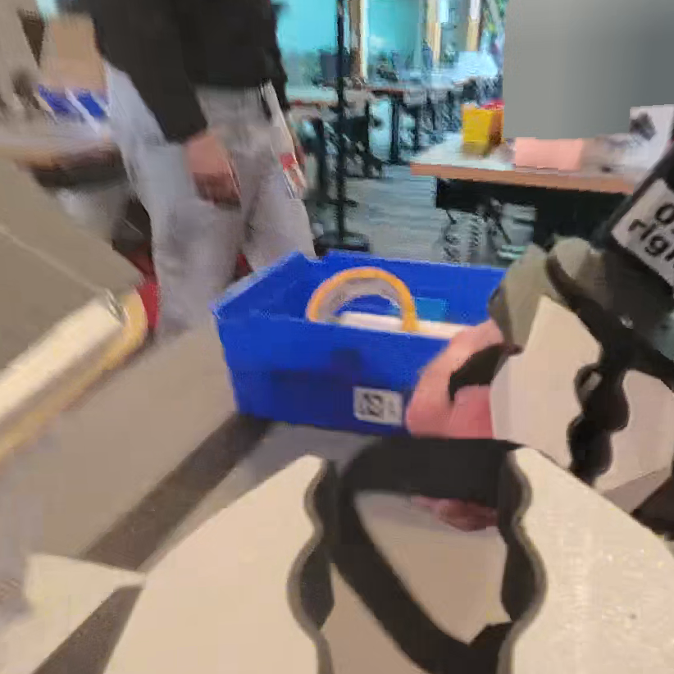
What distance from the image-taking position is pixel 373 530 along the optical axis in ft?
1.494

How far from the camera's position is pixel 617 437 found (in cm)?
18.5

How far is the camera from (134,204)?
3.775 metres

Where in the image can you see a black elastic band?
(396,570)

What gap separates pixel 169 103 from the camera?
1.386m

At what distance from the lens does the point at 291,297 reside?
29.11 inches

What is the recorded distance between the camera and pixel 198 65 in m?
1.440

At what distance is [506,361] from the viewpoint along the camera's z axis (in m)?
0.198
